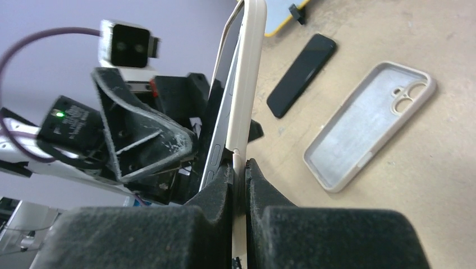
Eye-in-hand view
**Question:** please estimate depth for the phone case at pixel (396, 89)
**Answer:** 255mm

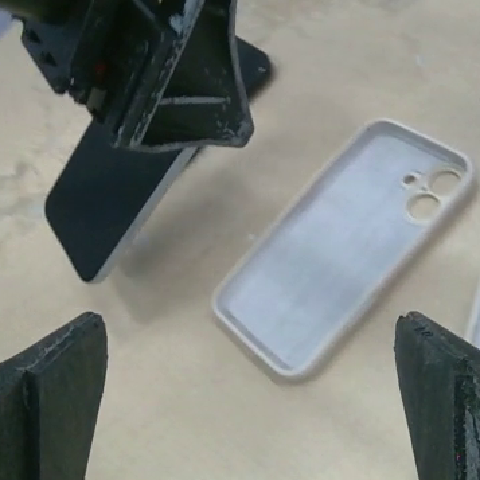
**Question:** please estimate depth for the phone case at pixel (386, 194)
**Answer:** 323mm

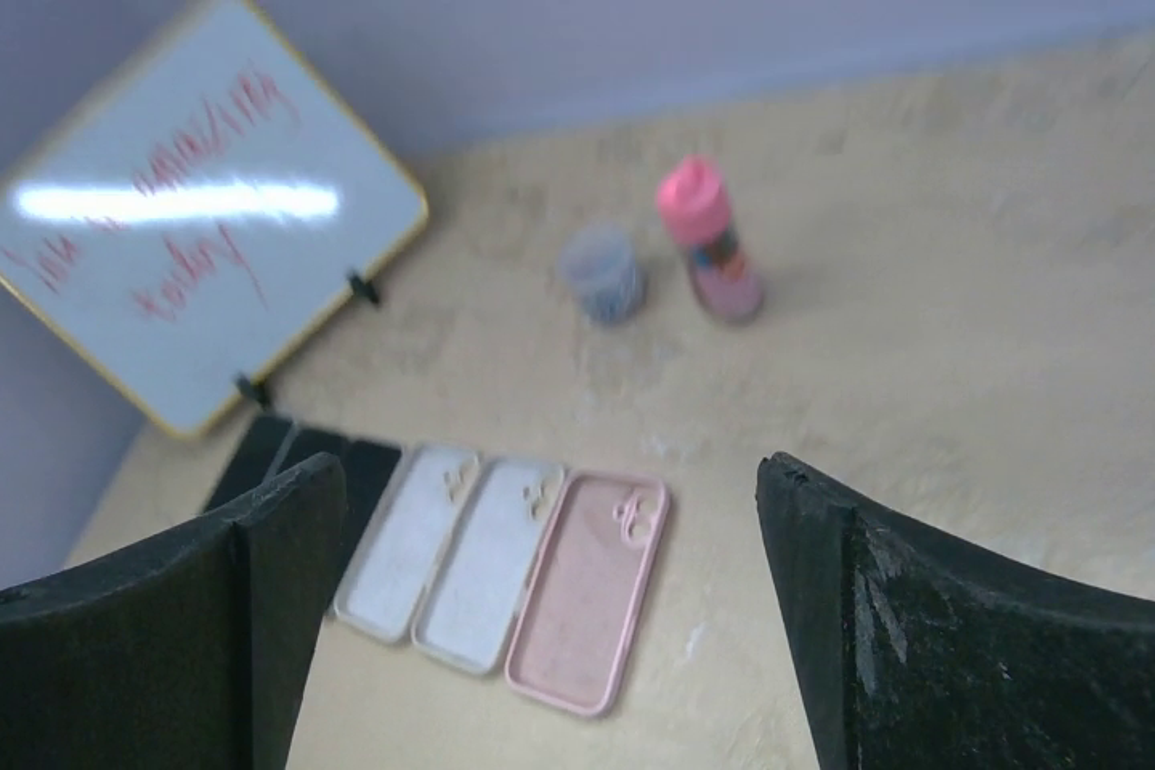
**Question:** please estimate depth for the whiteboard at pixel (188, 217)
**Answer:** 659mm

